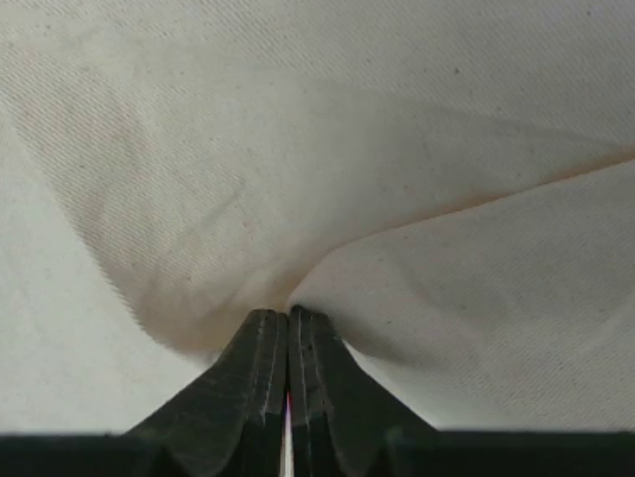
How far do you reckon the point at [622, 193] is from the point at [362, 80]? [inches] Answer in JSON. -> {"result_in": 2}
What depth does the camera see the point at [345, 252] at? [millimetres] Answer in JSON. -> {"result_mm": 146}
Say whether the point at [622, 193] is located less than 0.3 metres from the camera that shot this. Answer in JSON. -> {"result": true}
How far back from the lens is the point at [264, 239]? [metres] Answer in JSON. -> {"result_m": 0.15}
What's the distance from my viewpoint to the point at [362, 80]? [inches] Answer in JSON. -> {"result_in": 5}
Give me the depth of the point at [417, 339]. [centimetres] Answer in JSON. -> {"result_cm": 15}
